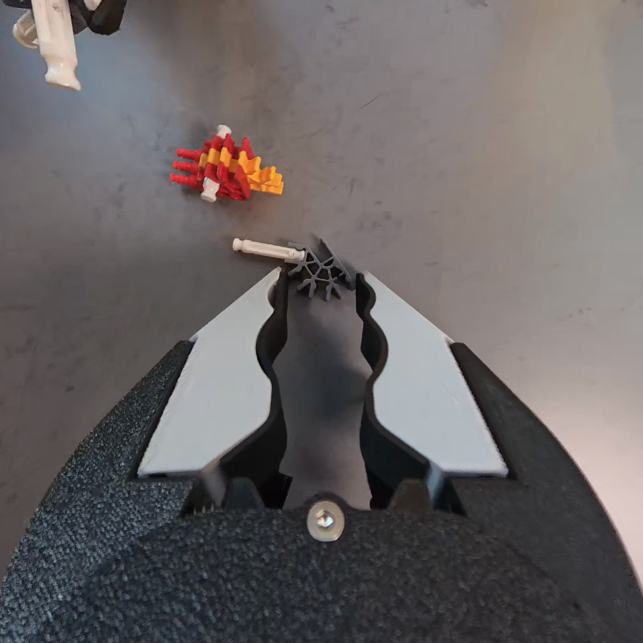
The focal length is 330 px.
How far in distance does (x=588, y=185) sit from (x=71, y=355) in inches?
10.21

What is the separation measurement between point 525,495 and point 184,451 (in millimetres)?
64

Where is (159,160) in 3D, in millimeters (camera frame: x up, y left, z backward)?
(78, 78, -158)

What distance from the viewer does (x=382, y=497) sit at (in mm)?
150

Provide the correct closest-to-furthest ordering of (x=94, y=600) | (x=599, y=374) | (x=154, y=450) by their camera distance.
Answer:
1. (x=94, y=600)
2. (x=154, y=450)
3. (x=599, y=374)

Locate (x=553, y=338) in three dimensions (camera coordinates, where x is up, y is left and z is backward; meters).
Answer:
(-0.008, -0.110, -0.155)

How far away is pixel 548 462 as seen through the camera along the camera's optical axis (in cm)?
6.5

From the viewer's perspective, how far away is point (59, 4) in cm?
6.4

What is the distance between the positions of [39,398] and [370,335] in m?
0.153

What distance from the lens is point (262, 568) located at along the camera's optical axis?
4.8 centimetres

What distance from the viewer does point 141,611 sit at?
4.4 cm

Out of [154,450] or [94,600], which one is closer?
[94,600]

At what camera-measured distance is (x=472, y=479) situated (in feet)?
0.206

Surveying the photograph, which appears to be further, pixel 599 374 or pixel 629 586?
pixel 599 374

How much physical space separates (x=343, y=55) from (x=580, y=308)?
0.560 feet

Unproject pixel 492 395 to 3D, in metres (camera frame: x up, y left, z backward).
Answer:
(-0.017, -0.041, -0.079)

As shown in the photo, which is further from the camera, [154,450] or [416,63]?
[416,63]

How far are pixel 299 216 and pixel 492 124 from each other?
10.8 centimetres

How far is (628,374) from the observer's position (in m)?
0.154

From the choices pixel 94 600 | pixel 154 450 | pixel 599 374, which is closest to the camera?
pixel 94 600

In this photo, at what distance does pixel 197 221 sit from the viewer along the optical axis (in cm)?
15.7

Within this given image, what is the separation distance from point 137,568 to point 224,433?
1.01 inches

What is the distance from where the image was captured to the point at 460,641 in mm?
42
